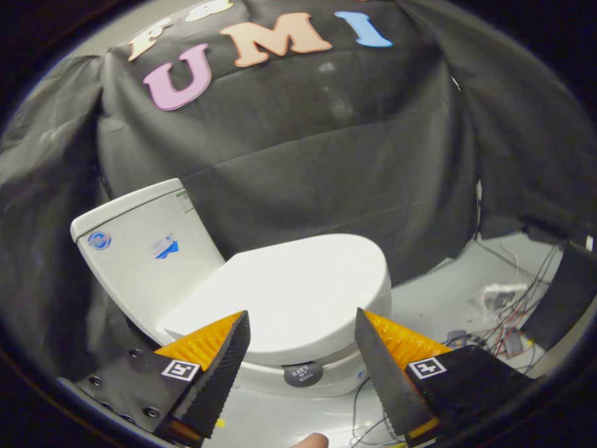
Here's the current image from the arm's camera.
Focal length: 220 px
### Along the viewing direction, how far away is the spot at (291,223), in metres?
0.791 metres.

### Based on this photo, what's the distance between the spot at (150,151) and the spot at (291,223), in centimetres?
65.5 centimetres.

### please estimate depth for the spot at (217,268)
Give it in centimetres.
53.9 centimetres.

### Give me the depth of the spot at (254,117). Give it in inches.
26.0 inches.

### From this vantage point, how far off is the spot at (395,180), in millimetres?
748 millimetres.

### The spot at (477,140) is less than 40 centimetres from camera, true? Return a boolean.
False

